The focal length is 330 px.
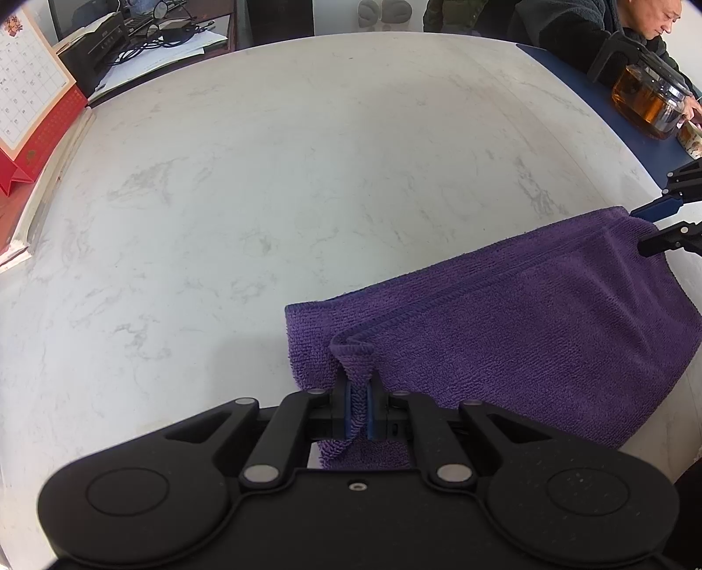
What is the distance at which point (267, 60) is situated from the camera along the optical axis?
0.332 m

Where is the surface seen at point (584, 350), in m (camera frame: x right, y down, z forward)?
(0.137, 0.030, 0.162)

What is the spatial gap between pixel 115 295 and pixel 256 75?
0.302 meters

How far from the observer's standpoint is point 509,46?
1.321ft

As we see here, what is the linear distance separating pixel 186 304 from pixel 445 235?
17.7cm

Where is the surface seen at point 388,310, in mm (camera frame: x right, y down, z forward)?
(17, 5, 180)

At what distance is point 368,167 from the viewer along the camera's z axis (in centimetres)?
23.9

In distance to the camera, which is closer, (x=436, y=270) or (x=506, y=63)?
(x=436, y=270)

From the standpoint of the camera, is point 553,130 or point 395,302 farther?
point 553,130

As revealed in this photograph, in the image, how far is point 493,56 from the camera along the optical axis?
1.207ft

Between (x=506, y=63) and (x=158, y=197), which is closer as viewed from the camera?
(x=158, y=197)

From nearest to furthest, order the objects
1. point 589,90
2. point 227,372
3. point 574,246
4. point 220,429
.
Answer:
point 220,429 < point 227,372 < point 574,246 < point 589,90

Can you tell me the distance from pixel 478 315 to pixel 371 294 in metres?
0.063

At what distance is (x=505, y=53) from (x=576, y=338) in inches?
19.41

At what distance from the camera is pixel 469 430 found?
0.082m

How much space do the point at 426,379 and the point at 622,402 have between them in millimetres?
131

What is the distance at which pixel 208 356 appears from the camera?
0.574 feet

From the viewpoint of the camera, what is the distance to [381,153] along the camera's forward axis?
247 mm

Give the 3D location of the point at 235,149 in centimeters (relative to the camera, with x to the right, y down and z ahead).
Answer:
(-10.8, -13.3, 25.0)

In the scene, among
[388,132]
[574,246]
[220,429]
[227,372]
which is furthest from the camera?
[388,132]

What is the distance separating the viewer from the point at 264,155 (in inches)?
9.66

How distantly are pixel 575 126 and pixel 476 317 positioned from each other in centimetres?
32.3

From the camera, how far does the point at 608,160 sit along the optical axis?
0.273 m
